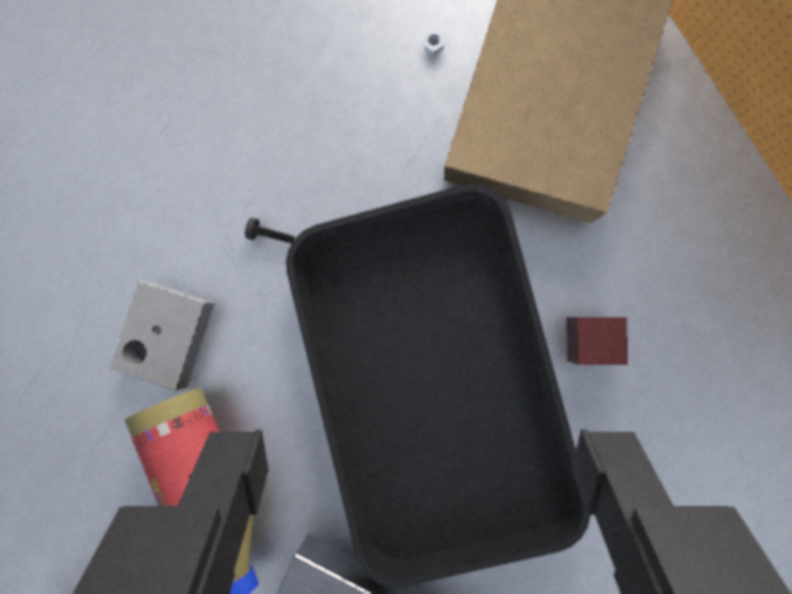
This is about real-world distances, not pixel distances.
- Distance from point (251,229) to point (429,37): 220 millimetres
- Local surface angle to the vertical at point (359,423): 90 deg
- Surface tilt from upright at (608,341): 90 deg
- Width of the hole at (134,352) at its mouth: 21 millimetres
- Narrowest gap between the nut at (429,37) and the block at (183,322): 281 millimetres
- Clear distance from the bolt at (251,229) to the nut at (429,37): 193 millimetres
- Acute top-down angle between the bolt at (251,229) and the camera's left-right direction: 15 deg
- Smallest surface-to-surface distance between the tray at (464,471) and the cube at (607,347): 19 millimetres
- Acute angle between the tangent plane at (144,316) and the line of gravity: 90 deg
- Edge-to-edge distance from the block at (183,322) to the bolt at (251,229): 62 millimetres
